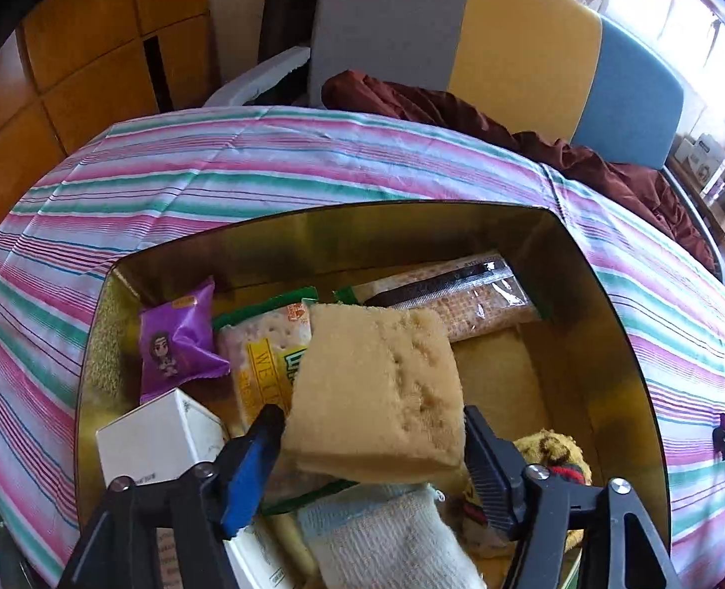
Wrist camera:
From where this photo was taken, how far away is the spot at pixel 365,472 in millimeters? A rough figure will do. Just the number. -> 88
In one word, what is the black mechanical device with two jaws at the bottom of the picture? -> Gripper
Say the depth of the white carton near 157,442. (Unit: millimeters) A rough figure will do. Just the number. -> 84
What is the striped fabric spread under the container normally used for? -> It is normally used to cover and protect a table.
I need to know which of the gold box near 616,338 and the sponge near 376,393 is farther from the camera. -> gold box
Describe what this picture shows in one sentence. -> A black gripper holds a tan, block-shaped object above a gold-coloured container of packets, white boxes and other small items, on a table with a striped cover.
